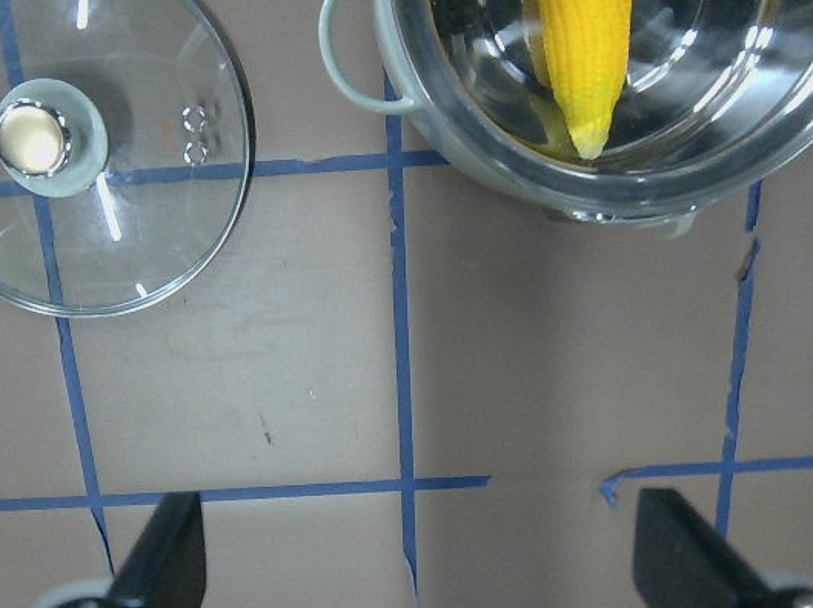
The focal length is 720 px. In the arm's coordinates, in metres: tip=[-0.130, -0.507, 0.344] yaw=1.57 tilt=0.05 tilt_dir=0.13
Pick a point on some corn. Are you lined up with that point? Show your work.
Corn: pixel (584, 2)
Where the gripper would land: (390, 262)
Error right in the picture ≈ 0.101 m
Error up in the picture ≈ 0.148 m
Picture right, in the arm's axes = (cos(yaw), sin(yaw)) = (cos(1.57), sin(1.57)) = (0.001, 1.000)
Picture up, in the arm's axes = (-sin(yaw), cos(yaw)) = (-1.000, 0.001)
Move = error right · picture right + error up · picture up = 0.101 · (0.001, 1.000) + 0.148 · (-1.000, 0.001) = (-0.148, 0.101) m
New position = tip + move = (-0.130, -0.507) + (-0.148, 0.101) = (-0.278, -0.406) m
Distance to move = √((-0.148)² + 0.101²) = 0.179 m
Lined up (within 0.02 m)? 0.179 ≥ 0.02, so no
